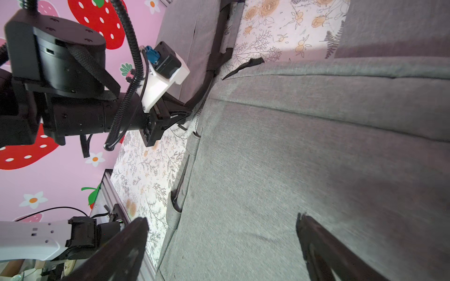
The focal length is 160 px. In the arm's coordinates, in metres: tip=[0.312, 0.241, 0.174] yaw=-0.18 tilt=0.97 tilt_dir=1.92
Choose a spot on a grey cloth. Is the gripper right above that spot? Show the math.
Grey cloth: at (388, 27)
Going straight down, the gripper lands at: (273, 215)
Error right in the image ~ 0.129 m
Error up in the image ~ 0.176 m
Image right, in the arm's axes = (cos(yaw), sin(yaw)) = (cos(-0.18), sin(-0.18)) = (0.984, -0.179)
Image up, in the arm's axes = (-sin(yaw), cos(yaw)) = (0.179, 0.984)
Move = error right * image right + error up * image up = 0.129 * (0.984, -0.179) + 0.176 * (0.179, 0.984) = (0.158, 0.150) m
New position = tip + move = (0.312, 0.241) + (0.158, 0.150) = (0.470, 0.391) m
Length of the move = sqrt(0.158**2 + 0.150**2) = 0.218 m
Lined up (within 0.02 m)? 0.218 >= 0.02, so no
